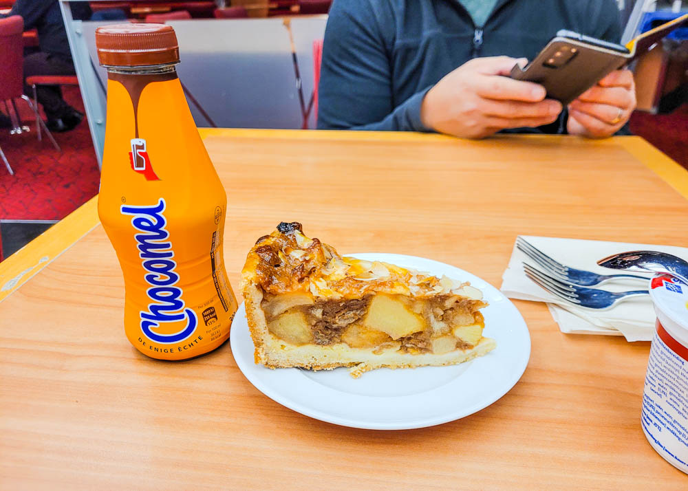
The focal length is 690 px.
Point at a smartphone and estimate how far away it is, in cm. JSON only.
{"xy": [572, 64], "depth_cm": 64.2}
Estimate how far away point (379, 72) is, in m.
0.91
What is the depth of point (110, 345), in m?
0.40
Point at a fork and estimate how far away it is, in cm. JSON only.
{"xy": [565, 270], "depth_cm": 45.4}
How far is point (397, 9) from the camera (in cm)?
87.8
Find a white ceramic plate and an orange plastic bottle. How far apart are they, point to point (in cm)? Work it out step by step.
White ceramic plate: pixel (400, 385), depth ≈ 36.7 cm
Orange plastic bottle: pixel (162, 200), depth ≈ 34.1 cm
Offset across the image ≈ 15.3 cm
Depth offset = 36.7 - 34.1 = 2.6 cm
Straight-line distance = sqrt(offset across the image^2 + depth offset^2) = sqrt(15.3^2 + 2.6^2) = 15.5 cm
